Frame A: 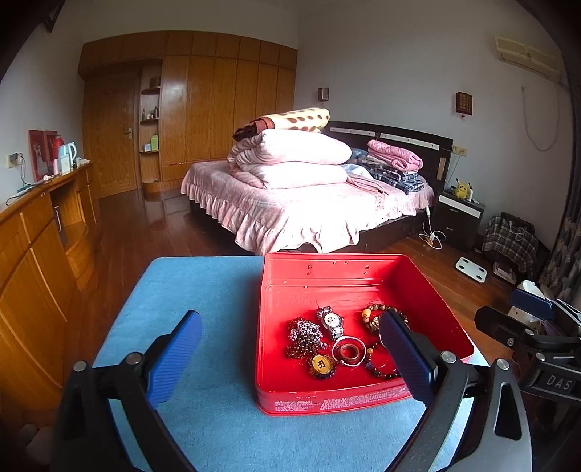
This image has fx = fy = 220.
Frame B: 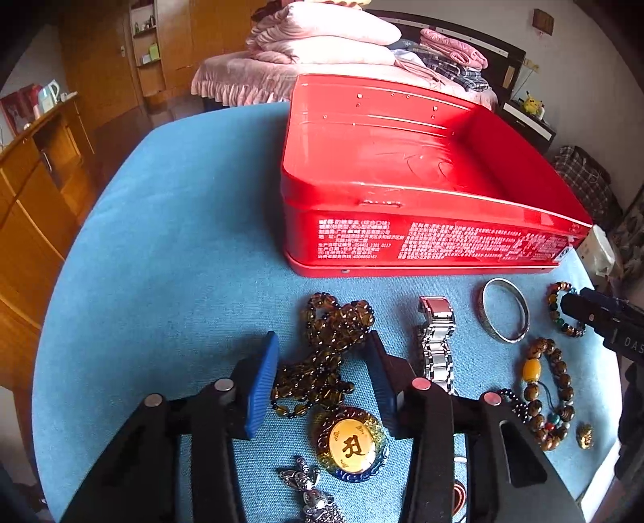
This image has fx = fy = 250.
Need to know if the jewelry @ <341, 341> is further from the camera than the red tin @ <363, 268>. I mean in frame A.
nope
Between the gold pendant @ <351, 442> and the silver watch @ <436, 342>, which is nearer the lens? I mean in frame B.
the gold pendant
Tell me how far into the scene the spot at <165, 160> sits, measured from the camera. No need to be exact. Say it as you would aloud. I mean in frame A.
two hundred sixty-six centimetres
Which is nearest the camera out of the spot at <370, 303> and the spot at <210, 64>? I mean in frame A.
the spot at <370, 303>
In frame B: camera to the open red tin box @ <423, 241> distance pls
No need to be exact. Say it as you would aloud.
twelve centimetres
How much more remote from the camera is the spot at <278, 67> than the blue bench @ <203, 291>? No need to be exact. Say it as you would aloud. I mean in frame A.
two hundred fifty-five centimetres
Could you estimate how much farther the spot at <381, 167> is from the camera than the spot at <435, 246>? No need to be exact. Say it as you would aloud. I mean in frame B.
nine centimetres
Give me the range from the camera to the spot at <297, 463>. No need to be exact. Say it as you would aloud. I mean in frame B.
nine centimetres
